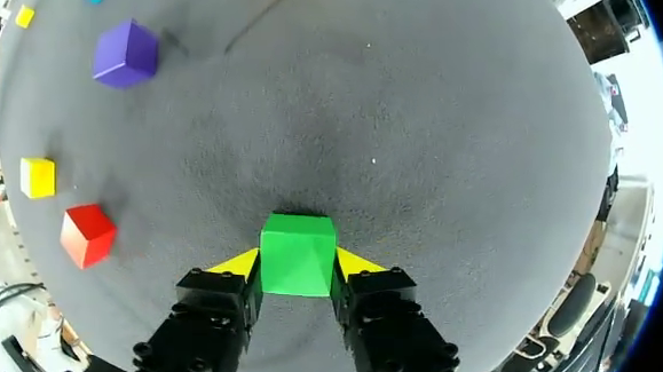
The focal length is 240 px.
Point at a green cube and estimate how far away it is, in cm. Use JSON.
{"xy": [296, 255], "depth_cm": 8.9}
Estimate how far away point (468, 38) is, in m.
0.118
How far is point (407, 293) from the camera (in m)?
0.067
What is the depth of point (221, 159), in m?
0.123
